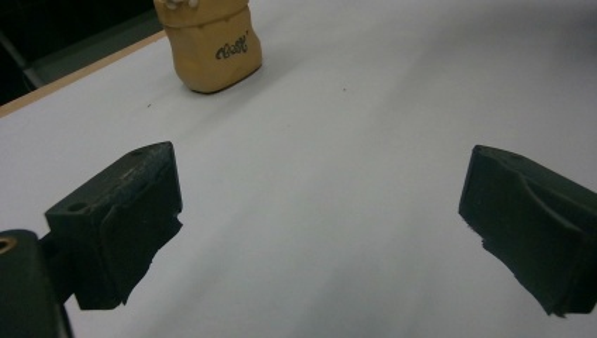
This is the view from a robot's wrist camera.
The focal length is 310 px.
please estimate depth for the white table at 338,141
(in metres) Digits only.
0.21

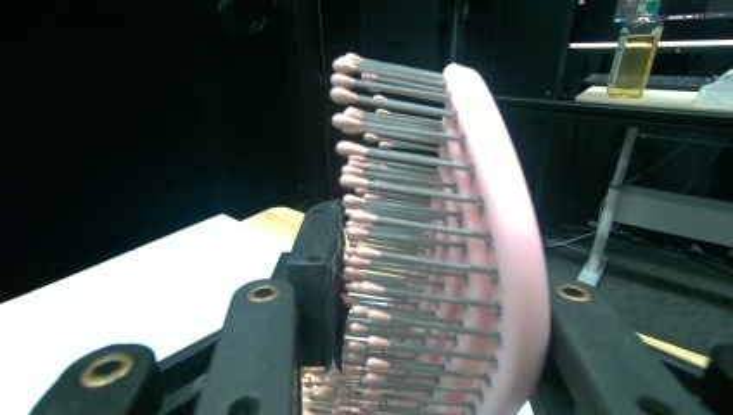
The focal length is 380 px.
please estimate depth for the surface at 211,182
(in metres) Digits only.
1.22

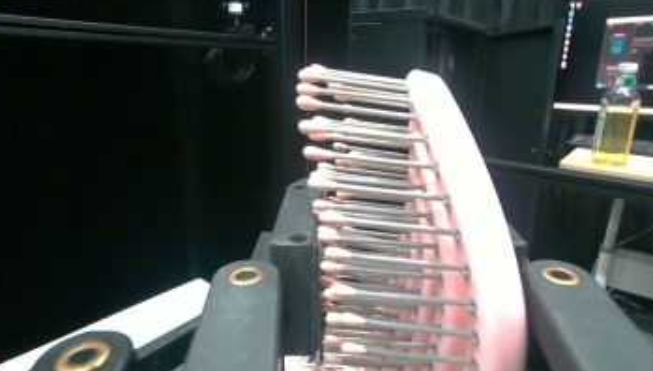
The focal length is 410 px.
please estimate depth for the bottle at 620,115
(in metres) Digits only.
0.95

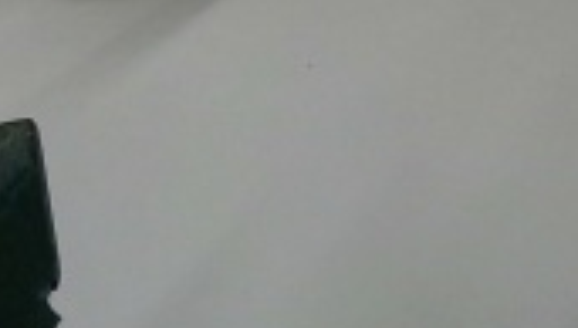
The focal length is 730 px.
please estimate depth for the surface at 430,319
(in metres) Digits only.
0.15

